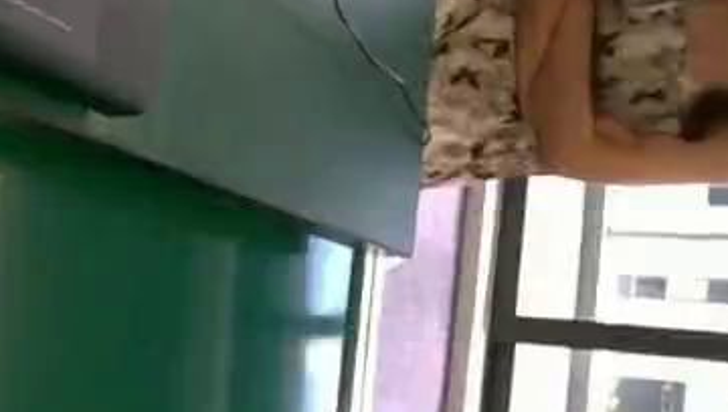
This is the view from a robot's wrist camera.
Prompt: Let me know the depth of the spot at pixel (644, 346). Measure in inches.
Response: 110.8 inches

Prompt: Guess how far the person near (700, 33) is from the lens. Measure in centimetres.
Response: 112.8 centimetres

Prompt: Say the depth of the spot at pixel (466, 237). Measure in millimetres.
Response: 2900 millimetres

